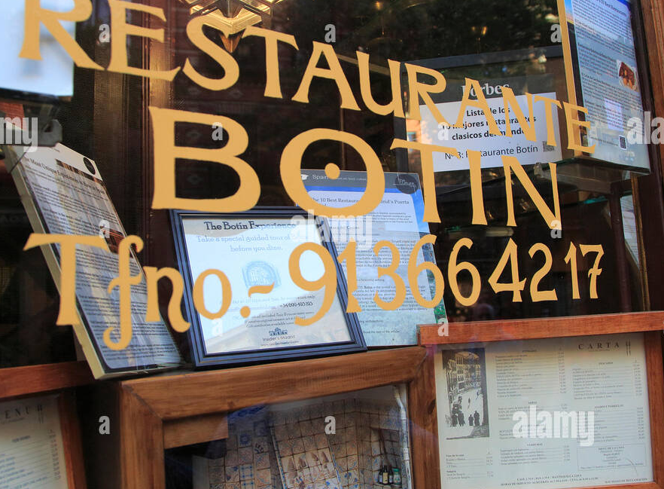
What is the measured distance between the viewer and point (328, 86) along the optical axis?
1531 mm

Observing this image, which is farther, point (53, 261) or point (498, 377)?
point (498, 377)

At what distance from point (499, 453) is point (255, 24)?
4.35 ft

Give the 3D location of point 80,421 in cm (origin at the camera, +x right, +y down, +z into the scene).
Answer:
(-51, 36, 115)

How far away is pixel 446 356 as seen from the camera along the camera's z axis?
1527 mm

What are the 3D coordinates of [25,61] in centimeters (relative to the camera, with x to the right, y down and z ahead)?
(-57, -34, 108)

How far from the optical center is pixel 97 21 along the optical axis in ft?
3.94

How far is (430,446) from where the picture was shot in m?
1.32

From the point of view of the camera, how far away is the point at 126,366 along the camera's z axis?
104cm

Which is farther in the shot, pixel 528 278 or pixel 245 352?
pixel 528 278

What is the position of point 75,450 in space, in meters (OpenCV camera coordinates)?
(-0.50, 0.40, 1.10)

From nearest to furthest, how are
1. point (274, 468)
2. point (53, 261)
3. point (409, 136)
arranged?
point (53, 261) → point (274, 468) → point (409, 136)

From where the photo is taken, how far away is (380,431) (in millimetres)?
1396

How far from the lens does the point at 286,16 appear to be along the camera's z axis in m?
1.62

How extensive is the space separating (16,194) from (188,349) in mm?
461

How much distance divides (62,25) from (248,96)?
0.46 metres

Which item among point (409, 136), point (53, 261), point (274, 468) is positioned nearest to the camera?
point (53, 261)

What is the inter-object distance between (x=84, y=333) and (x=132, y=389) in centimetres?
15

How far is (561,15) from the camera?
1.74m

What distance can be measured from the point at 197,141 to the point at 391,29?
0.77 meters

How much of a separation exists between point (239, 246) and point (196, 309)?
0.18m

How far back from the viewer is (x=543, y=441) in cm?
157

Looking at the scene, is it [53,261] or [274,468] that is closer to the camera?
[53,261]
